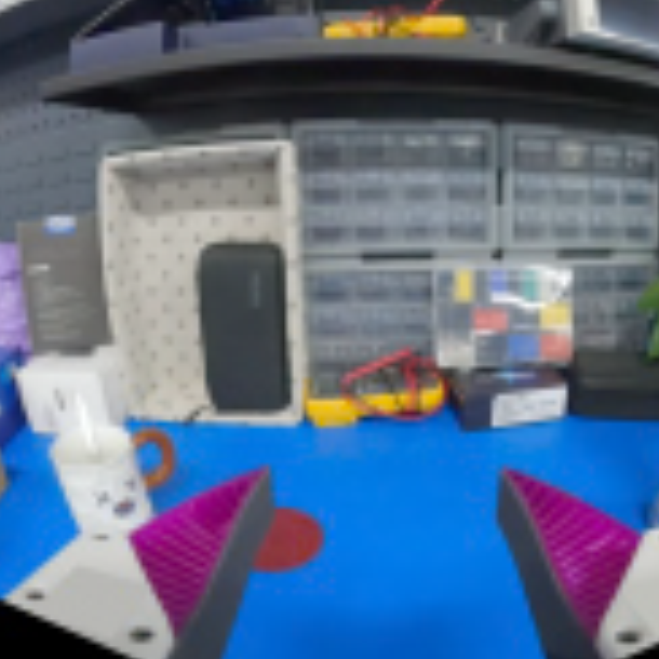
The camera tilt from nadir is 71 deg.
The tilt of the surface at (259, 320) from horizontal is 89 deg.
